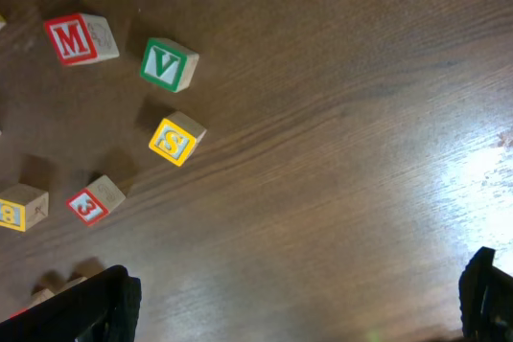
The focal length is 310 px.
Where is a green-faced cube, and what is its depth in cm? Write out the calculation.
Location: (170, 61)
Endpoints: (160, 84), (176, 43)
Apparent size = sqrt((176 - 160)^2 + (84 - 43)^2) = 44 px
Real size ≈ 3.3 cm
Depth = focal length * real size / apparent size = 310 * 3.3 / 44 = 23.2 cm
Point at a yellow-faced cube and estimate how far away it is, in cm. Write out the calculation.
Location: (178, 134)
Endpoints: (164, 156), (189, 118)
Apparent size = sqrt((189 - 164)^2 + (156 - 118)^2) = 45 px
Real size ≈ 3.9 cm
Depth = focal length * real size / apparent size = 310 * 3.9 / 45 = 26.9 cm
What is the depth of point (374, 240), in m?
0.319
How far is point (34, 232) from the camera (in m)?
0.331
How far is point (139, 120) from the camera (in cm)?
27.7
